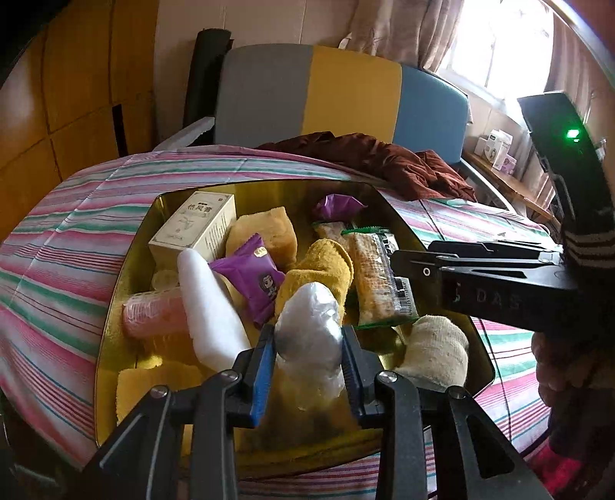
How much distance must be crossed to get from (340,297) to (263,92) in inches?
37.28

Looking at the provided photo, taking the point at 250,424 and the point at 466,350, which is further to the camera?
the point at 466,350

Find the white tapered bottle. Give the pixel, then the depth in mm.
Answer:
(210,308), 133 mm

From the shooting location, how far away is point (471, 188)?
1.407ft

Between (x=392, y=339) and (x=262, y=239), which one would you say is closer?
(x=392, y=339)

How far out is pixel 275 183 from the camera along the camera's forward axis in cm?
27.2

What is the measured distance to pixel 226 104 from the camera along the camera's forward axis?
76.4 cm

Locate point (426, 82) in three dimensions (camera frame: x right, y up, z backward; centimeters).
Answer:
(52.2, 80.6, -68.3)

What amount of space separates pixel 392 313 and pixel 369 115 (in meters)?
0.91

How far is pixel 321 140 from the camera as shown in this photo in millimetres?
535

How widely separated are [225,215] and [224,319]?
0.13 meters

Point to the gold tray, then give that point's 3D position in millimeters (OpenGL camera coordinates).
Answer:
[127,269], at (-154, -1, -161)

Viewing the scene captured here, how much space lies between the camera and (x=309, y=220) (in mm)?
301

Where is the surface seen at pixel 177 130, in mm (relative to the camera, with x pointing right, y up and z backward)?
(-751, 803, -1050)

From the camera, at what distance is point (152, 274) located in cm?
20.4

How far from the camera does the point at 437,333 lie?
0.15 metres

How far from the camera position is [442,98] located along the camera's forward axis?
0.71 metres

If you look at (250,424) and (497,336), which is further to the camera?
(497,336)

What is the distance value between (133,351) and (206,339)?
0.316 feet
